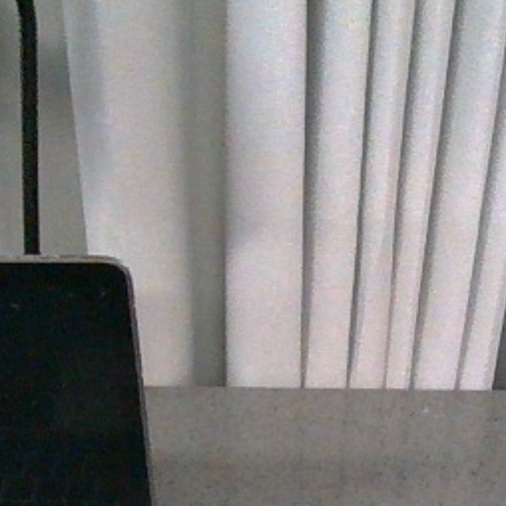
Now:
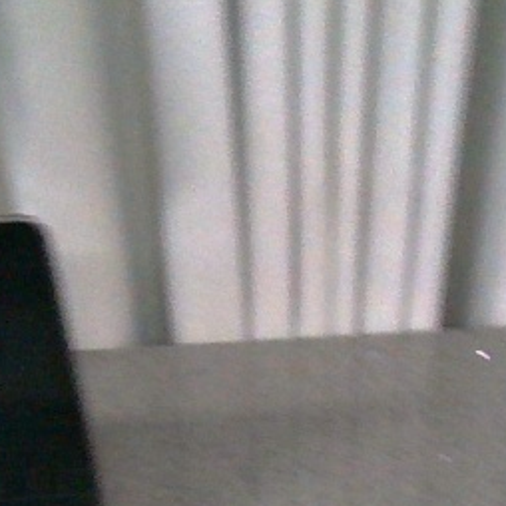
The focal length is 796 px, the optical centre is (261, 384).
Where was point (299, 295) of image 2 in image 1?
[356, 346]
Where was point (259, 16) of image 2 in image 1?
[337, 76]
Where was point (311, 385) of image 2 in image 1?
[363, 436]
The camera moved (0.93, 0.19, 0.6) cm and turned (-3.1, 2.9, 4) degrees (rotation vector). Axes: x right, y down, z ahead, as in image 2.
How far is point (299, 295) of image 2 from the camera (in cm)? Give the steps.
Same point in image 1: (356, 346)
Lens distortion: small
Corrected for the turn = (356, 346) rotated by (3.1, -2.9, -4) degrees = (311, 298)
Parallax in x = 311 - 299 = 12 px
Pixels from centre = 311 - 261 = 50 px
Depth = (focal length · move right - pixels from centre · move ahead) / parallax = (796 · 0.93 - 50 · 0.6) / 12 = (740.28 - 30) / 12 = 710.28 / 12 = 59.2 cm
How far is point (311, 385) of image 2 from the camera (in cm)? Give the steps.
Same point in image 1: (363, 436)
Lens distortion: small
Corrected for the turn = (363, 436) rotated by (3.1, -2.9, -4) degrees = (324, 387)
Parallax in x = 324 - 311 = 13 px
Pixels from centre = 324 - 261 = 63 px
Depth = (focal length · move right - pixels from centre · move ahead) / parallax = (796 · 0.93 - 63 · 0.6) / 13 = (740.28 - 37.8) / 13 = 702.48 / 13 = 54.0 cm
